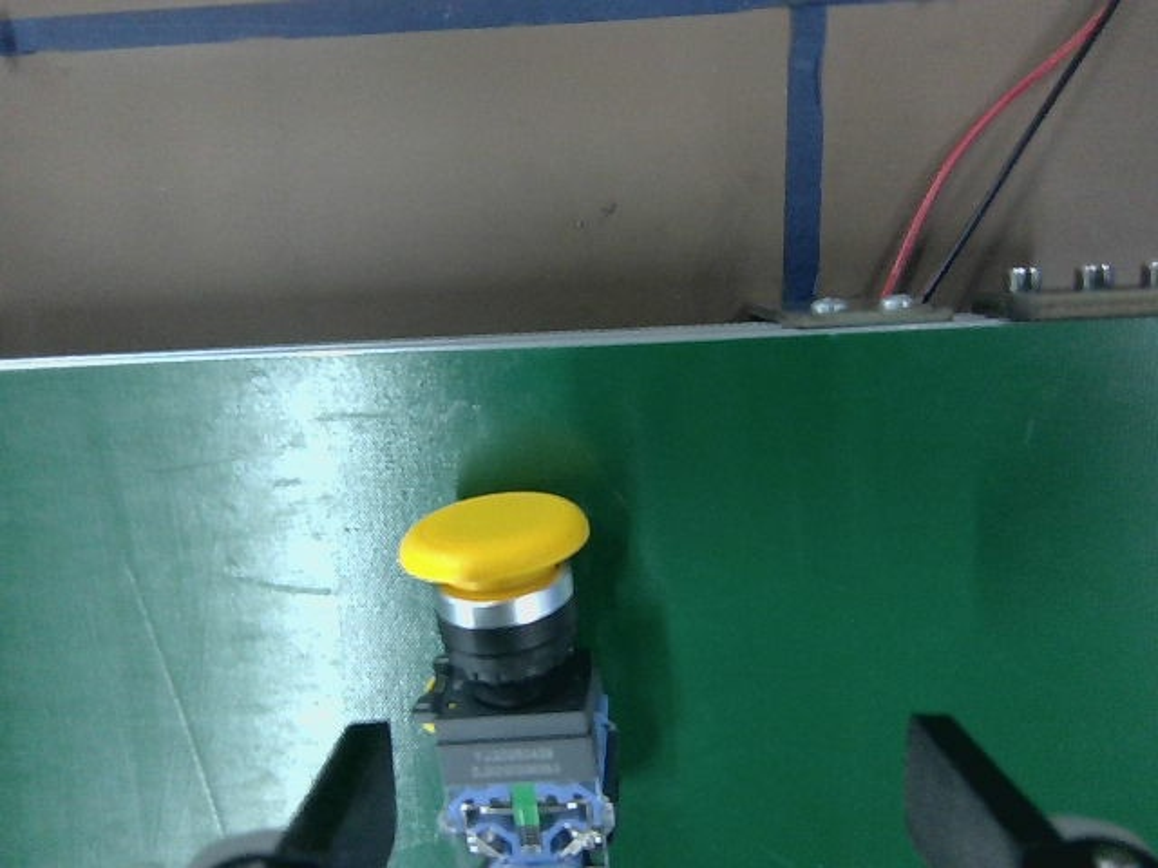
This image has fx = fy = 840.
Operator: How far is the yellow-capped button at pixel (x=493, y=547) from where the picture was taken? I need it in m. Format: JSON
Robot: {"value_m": 0.169}
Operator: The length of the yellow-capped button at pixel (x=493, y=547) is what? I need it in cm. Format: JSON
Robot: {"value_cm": 3.8}
